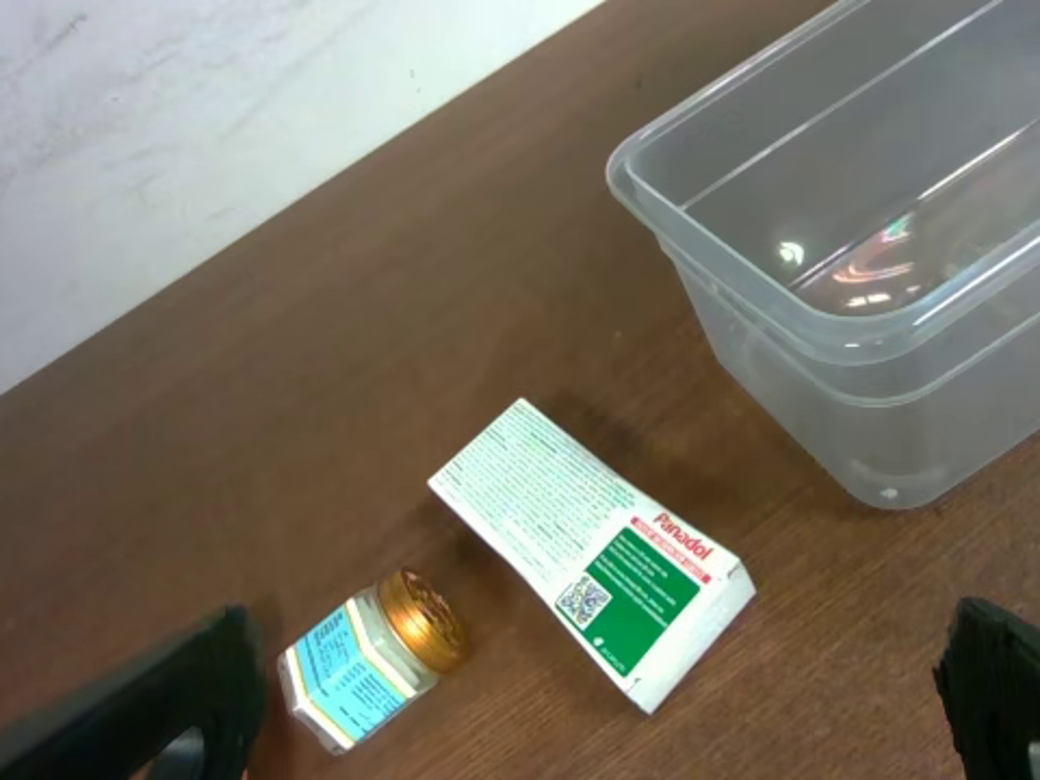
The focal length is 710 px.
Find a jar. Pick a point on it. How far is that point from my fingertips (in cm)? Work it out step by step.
Where the fingertips would meet: pixel (602, 640), depth: about 9.5 cm
Jar: pixel (382, 648), depth: about 22.3 cm
Ahead = object depth - fingertip depth = 22.3 - 9.5 = 12.8 cm
Right of the fingertips: about -7.2 cm
Down from the fingertips: about 4.8 cm
Straight-line distance = sqrt(ahead^2 + right^2 + down^2) = sqrt(12.8^2 + (-7.2)^2 + 4.8^2) = 15.5 cm
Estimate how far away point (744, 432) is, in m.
0.270
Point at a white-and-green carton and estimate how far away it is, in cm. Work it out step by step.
Pixel: (642, 586)
Opposite edges: (541, 596), (644, 494)
Size in pixels = sqrt((644 - 541)^2 + (596 - 494)^2) = 145 px
True size: about 4.6 cm
Distance from the camera = focal length * true size / size in pixels = 710 * 4.6 / 145 = 22.5 cm
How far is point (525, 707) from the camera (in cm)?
23.2
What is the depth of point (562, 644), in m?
0.242
